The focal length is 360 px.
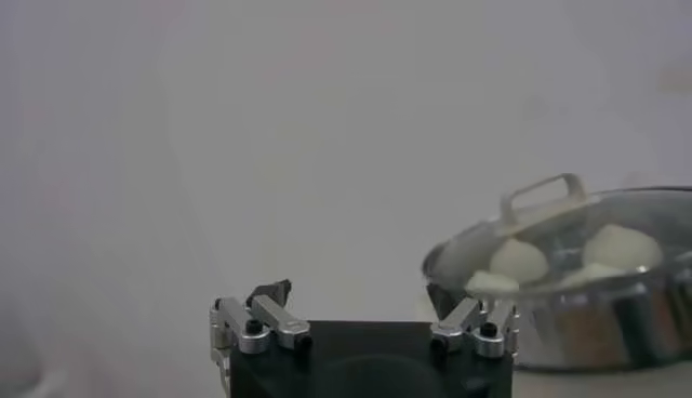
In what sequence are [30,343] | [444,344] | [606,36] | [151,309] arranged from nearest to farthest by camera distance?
1. [444,344]
2. [30,343]
3. [606,36]
4. [151,309]

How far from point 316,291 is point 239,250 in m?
0.18

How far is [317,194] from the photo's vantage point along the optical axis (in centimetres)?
70.8

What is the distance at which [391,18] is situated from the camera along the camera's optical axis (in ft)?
2.19

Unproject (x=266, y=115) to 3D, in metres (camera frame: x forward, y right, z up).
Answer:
(0.688, -0.157, 0.165)

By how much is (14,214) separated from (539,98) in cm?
105.6

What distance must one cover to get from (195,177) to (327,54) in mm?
351

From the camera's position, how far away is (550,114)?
682mm

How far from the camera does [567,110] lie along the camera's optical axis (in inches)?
26.39

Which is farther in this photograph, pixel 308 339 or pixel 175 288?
pixel 175 288

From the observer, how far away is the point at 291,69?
0.68 m

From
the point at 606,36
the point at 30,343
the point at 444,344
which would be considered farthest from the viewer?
the point at 606,36

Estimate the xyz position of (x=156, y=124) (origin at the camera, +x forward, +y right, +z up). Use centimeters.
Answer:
(68.6, -37.2, 14.7)

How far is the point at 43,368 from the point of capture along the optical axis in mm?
743

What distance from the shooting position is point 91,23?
660 millimetres

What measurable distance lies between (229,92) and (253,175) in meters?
0.17

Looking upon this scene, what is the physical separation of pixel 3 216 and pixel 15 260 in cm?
8.9

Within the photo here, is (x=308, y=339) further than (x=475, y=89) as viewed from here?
No

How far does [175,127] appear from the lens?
2.254 ft

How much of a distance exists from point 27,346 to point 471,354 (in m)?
0.70

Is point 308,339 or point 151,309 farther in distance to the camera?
point 151,309

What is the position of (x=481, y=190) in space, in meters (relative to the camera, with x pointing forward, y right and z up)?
(0.711, 0.268, 0.020)

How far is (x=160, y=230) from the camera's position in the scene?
2.333 ft
